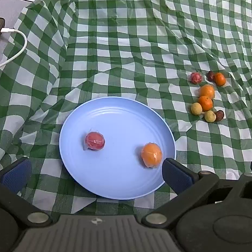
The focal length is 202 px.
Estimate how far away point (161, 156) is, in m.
0.32
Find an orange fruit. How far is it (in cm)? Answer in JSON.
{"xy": [151, 155], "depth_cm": 31.5}
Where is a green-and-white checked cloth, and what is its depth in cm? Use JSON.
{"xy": [158, 11], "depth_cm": 54.7}
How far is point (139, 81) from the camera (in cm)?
46.2
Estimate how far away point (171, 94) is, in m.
0.45
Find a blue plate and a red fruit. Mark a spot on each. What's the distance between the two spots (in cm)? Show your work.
Blue plate: pixel (118, 181), depth ≈ 30.6 cm
Red fruit: pixel (94, 141), depth ≈ 32.4 cm
Offset in the image plane ≈ 7.3 cm
Depth offset = 32.4 − 30.6 = 1.8 cm
Straight-line distance = √(offset in the image plane² + depth offset²) = √(7.3² + 1.8²) = 7.5 cm
